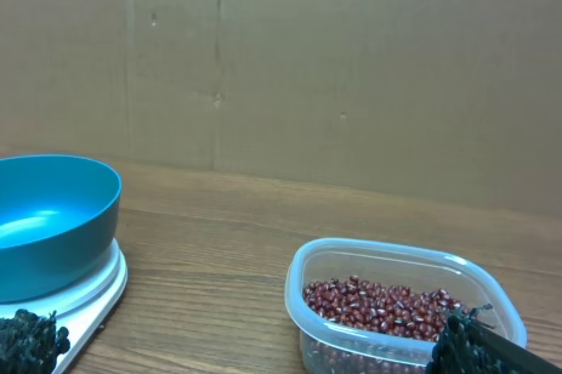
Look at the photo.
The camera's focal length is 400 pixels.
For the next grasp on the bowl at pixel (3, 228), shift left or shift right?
Left
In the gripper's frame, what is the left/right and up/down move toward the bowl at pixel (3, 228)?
24 cm to the left, then 12 cm down
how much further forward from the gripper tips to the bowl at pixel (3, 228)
Roughly 25 cm
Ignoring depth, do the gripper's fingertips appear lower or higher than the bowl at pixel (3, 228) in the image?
Lower
